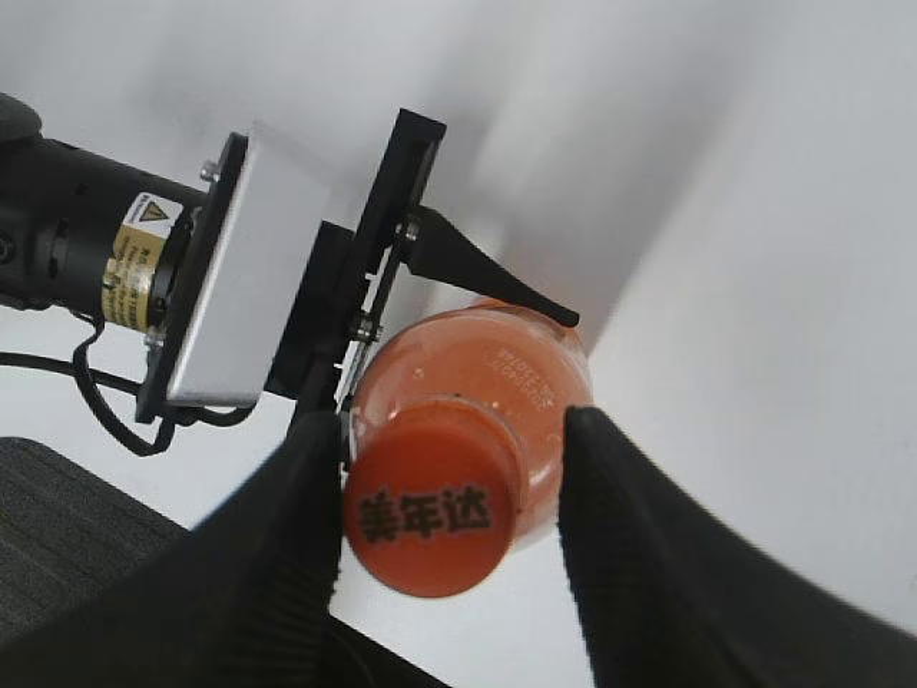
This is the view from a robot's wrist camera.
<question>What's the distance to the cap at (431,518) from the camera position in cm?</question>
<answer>11.4 cm</answer>
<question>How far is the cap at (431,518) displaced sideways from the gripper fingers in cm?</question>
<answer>left 0.4 cm</answer>
